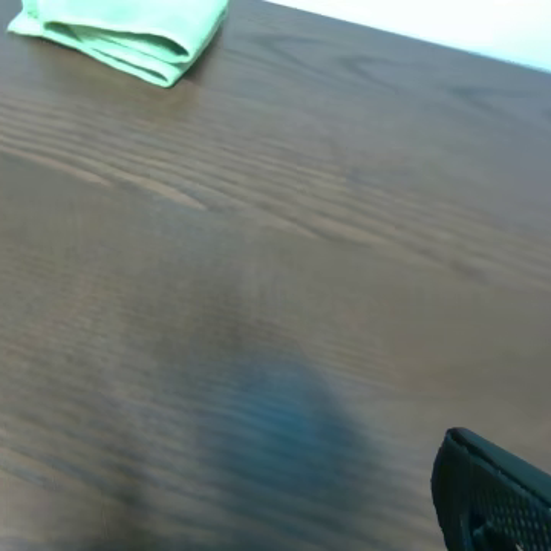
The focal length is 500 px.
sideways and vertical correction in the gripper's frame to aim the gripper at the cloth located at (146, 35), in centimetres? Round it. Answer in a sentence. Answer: The alignment correction needed for the cloth located at (146, 35) in the gripper's frame is 5 cm to the left and 7 cm up.
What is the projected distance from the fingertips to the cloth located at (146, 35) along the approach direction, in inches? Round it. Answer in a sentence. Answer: The fingertips would come level with the cloth located at (146, 35) after a forward move of 14 in.
